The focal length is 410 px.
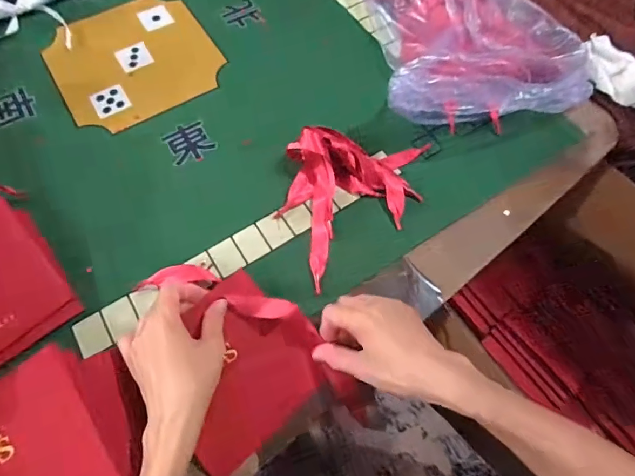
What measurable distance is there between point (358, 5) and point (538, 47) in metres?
0.261

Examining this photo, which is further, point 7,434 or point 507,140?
point 507,140

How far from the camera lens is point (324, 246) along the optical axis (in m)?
0.467

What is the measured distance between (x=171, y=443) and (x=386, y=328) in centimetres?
19.1

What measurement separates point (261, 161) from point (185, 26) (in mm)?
228

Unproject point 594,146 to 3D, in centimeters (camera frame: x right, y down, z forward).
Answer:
(35.6, -11.9, 53.5)

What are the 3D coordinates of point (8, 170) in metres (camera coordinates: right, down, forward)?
(-0.369, -0.081, 0.479)

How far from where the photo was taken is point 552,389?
657 millimetres

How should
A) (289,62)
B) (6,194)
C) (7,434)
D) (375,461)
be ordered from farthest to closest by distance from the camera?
(289,62) → (375,461) → (6,194) → (7,434)

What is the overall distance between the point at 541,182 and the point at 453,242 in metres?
0.146

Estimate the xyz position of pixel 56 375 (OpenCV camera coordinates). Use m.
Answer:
(-0.224, 0.117, 0.359)

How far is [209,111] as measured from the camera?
585 mm

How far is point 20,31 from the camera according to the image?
55.4 centimetres

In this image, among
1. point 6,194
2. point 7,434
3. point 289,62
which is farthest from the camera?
point 289,62

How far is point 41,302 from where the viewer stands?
1.366ft

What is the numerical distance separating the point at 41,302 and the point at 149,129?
0.252 metres

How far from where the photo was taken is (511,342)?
684 mm

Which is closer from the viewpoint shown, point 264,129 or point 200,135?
point 200,135

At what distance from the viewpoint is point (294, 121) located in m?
0.606

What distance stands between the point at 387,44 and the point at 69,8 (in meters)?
0.467

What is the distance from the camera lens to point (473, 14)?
52.4cm

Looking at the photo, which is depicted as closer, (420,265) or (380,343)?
(380,343)

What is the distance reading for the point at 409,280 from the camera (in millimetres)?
466
